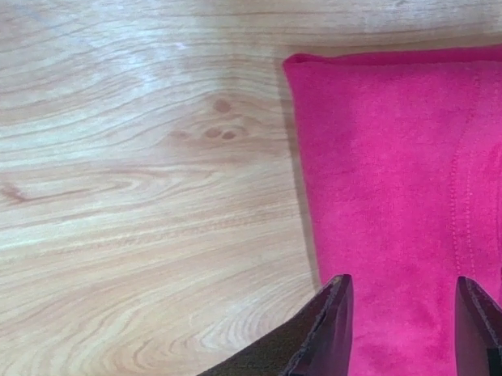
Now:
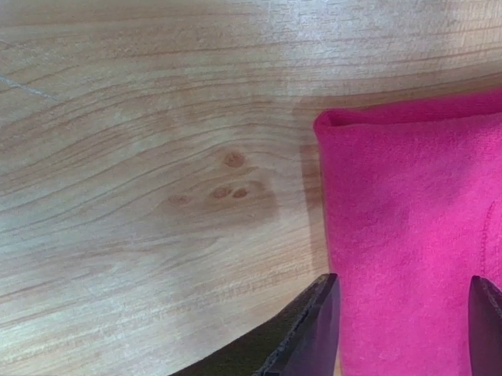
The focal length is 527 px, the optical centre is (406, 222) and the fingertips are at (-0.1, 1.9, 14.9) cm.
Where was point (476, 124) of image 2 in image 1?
[412, 69]
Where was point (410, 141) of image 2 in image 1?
[352, 77]
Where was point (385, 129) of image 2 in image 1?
[335, 67]
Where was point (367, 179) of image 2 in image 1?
[320, 109]
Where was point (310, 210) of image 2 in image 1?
[291, 157]
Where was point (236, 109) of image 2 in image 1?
[222, 64]
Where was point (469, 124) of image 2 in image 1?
[406, 69]
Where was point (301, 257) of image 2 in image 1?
[284, 201]
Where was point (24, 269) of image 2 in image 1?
[69, 176]
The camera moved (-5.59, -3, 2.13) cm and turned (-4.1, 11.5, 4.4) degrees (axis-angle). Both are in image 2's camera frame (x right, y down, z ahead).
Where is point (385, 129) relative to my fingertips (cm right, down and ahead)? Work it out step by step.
Match in image 1: (335, 67)
Lens distortion: small
Corrected for the turn = (335, 67) rotated by (4.1, -11.5, -4.4) degrees = (205, 26)
Shift in x = 205 - 385 = -180 px
Pixels from centre = 205 - 406 = -201 px
Depth = (focal length · move right - pixels from centre · move ahead) / shift = (527 · (-5.59) - (-201) · 2.13) / (-180) = (-2945.93 - (-428.13)) / (-180) = -2517.8 / (-180) = 14.0 cm
Right of the camera = (x - centre x) · depth / focal length = (385 - 406) · 14.0 / 527 = -0.6 cm
Down from the camera = (y - centre y) · depth / focal length = (129 - 222) · 14.0 / 527 = -2.5 cm
Offset = (right, down, depth) - fingertips = (-0.6, -2.5, 14.0) - (-0.1, 1.9, 14.9) = (-0.5, -4.4, -0.9) cm
If I closed now, would that point be between the fingertips? no
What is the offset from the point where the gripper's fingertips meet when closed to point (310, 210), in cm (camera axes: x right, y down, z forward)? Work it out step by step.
Match in image 1: (291, 157)
Lens distortion: small
Corrected for the turn = (291, 157) rotated by (4.1, -11.5, -4.4) degrees = (165, 126)
Shift in x = 165 - 310 = -145 px
Pixels from centre = 165 - 406 = -241 px
Depth = (focal length · move right - pixels from centre · move ahead) / shift = (527 · (-5.59) - (-241) · 2.13) / (-145) = (-2945.93 - (-513.33)) / (-145) = -2432.6 / (-145) = 16.8 cm
Right of the camera = (x - centre x) · depth / focal length = (310 - 406) · 16.8 / 527 = -3.1 cm
Down from the camera = (y - centre y) · depth / focal length = (210 - 222) · 16.8 / 527 = -0.4 cm
Offset = (right, down, depth) - fingertips = (-3.1, -0.4, 16.8) - (-0.1, 1.9, 14.9) = (-3.0, -2.3, 1.9) cm
If I closed now, would that point be between the fingertips? no
